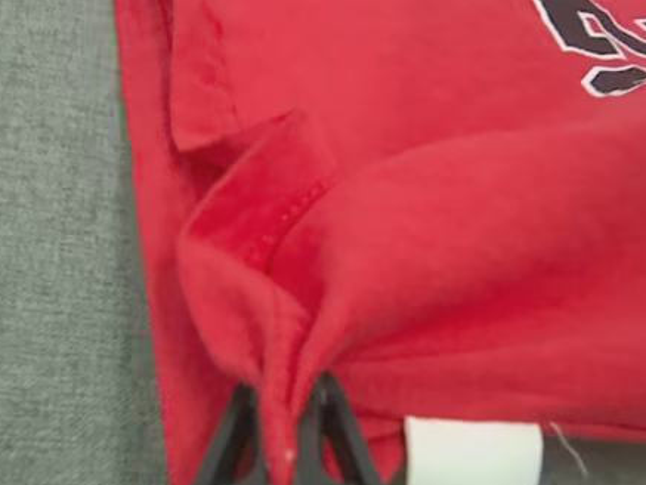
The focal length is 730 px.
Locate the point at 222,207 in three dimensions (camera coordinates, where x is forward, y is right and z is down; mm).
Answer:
(132, -19, -6)

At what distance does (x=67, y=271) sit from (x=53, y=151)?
3.0cm

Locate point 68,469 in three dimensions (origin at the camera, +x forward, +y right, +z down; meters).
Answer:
(0.112, -0.042, 0.037)

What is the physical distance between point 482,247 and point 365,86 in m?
0.070

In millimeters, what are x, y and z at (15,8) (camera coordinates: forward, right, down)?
(174, -74, -56)

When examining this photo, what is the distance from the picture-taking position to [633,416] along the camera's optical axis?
0.466ft

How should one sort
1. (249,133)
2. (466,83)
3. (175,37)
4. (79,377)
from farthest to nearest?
1. (466,83)
2. (175,37)
3. (249,133)
4. (79,377)

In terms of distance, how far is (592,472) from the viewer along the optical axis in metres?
0.146

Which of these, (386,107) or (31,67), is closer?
(31,67)

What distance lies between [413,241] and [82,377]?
6.2cm

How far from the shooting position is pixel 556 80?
8.65 inches

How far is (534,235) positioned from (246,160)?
0.189 ft

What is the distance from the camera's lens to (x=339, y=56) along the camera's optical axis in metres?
0.195

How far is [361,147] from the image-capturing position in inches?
6.80

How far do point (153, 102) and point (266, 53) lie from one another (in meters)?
0.036

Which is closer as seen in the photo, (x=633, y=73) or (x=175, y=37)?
(x=175, y=37)

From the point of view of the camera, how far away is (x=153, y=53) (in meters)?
0.176

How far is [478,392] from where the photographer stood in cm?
12.8

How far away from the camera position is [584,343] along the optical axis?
144 millimetres

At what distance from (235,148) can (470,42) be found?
4.01 inches

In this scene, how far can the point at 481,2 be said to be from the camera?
0.789 feet

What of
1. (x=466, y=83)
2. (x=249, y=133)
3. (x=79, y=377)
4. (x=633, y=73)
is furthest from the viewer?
(x=633, y=73)

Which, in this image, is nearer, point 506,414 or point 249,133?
point 506,414
